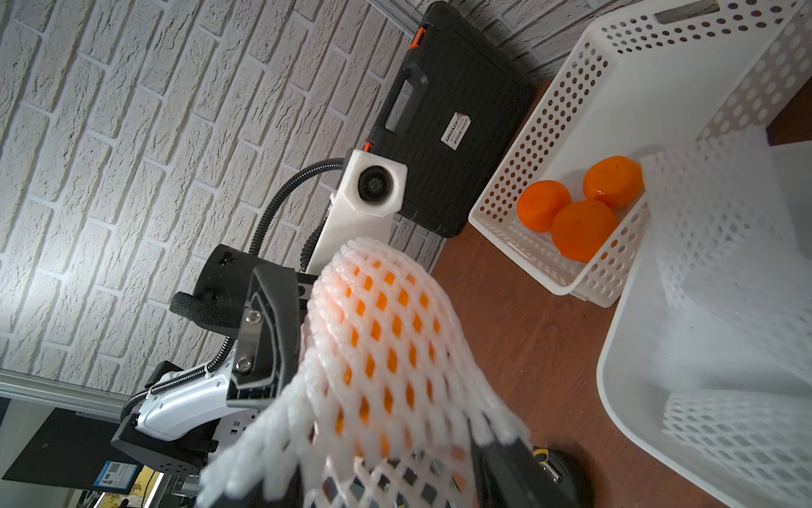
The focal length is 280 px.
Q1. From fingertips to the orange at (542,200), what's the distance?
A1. roughly 40.0cm

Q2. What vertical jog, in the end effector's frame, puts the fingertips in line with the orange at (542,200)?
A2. 3.6cm down

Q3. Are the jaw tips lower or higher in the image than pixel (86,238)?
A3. lower

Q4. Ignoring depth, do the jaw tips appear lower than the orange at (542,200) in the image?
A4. yes

